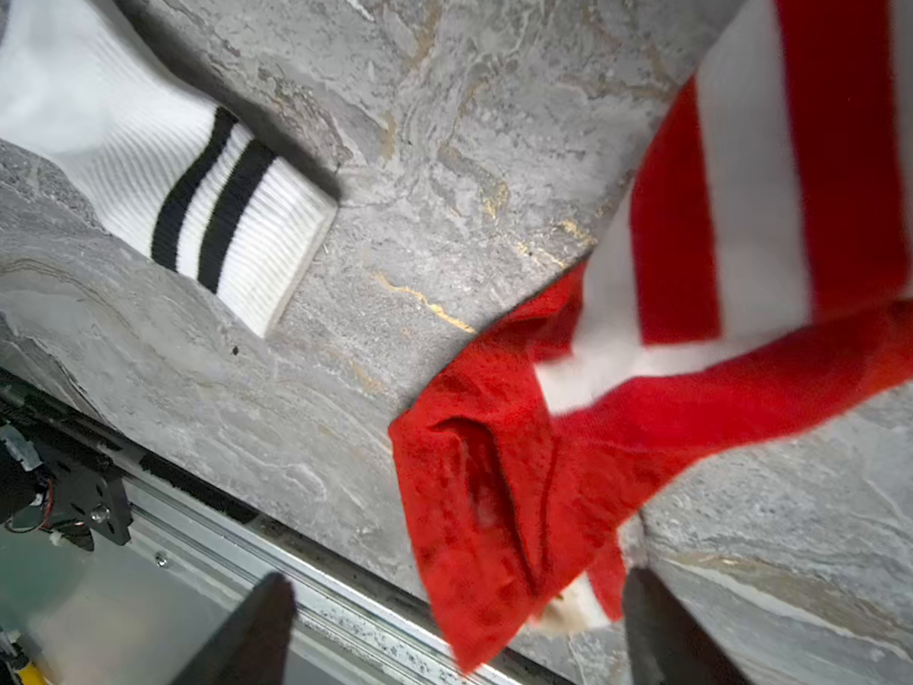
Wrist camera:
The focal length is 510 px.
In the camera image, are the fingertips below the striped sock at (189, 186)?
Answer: yes
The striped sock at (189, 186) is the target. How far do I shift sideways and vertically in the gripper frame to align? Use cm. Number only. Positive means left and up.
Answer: 10.0, 4.4
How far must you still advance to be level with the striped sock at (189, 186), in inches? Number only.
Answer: 4.7
